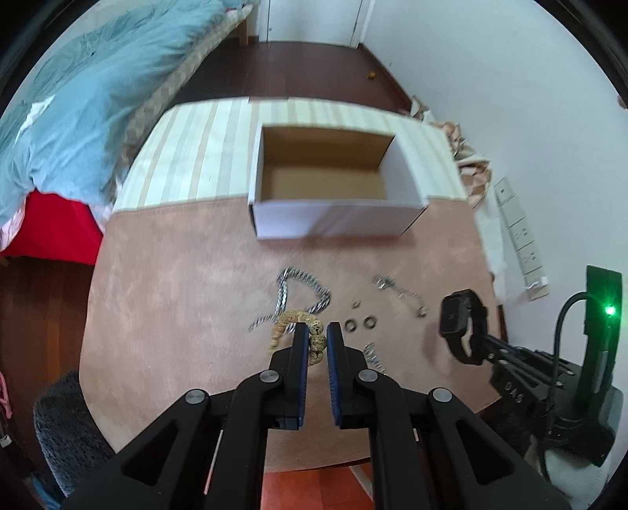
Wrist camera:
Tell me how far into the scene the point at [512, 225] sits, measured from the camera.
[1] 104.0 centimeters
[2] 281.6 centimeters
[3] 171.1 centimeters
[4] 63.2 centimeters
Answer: [4] 63.2 centimeters
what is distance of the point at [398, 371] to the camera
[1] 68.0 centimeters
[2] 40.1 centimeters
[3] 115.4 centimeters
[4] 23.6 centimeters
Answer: [4] 23.6 centimeters
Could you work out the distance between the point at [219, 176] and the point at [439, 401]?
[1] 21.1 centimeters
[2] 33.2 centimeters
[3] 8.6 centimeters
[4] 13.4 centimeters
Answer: [2] 33.2 centimeters
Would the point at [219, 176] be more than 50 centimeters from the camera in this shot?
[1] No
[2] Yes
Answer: [1] No
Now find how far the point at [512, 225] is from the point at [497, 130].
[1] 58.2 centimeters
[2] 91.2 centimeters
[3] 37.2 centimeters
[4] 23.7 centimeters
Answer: [3] 37.2 centimeters
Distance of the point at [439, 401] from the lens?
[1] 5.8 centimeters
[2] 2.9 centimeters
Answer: [1] 5.8 centimeters
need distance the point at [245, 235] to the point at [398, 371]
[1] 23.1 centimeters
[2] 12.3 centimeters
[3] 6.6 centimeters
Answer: [1] 23.1 centimeters
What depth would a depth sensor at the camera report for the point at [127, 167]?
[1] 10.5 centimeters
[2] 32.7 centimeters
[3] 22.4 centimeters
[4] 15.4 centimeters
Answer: [2] 32.7 centimeters
